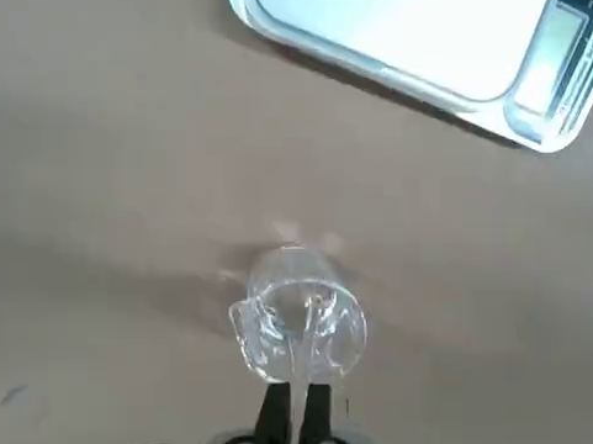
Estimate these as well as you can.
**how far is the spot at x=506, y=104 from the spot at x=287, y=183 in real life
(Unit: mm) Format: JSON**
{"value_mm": 122}

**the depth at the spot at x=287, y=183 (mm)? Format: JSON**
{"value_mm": 275}

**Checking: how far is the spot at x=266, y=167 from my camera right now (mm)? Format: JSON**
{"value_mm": 272}

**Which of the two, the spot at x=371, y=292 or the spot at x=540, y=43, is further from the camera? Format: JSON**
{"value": "spot at x=371, y=292"}

